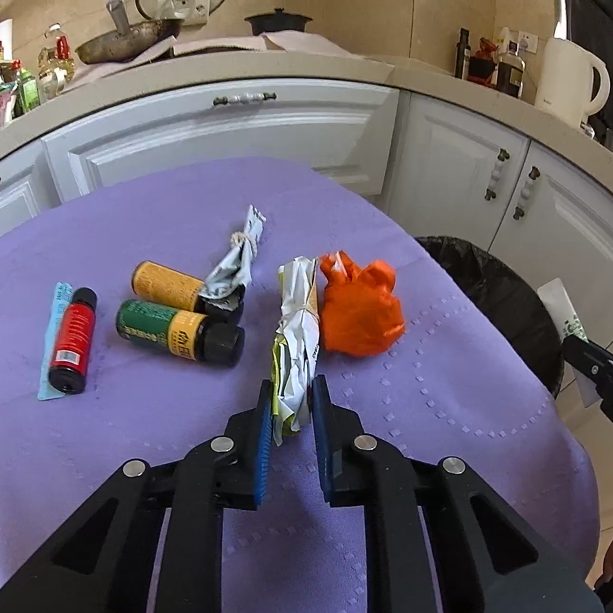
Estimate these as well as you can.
width of the orange bag located at (x=360, y=318) in scene (centimeters)	3.6
the orange bag located at (x=360, y=318) depth estimate (centimeters)	12.5
